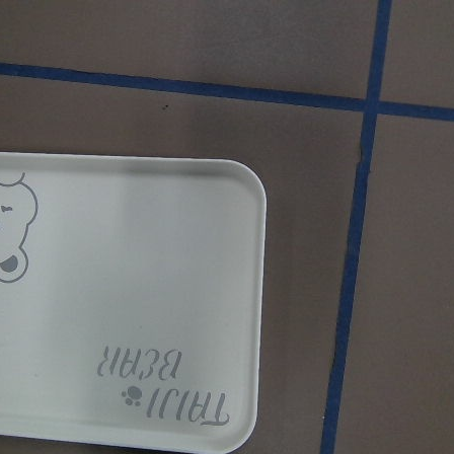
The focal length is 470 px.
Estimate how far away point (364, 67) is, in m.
0.369
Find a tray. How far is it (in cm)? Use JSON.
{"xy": [69, 298], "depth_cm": 37.8}
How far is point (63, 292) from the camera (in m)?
0.378
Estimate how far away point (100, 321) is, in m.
0.374
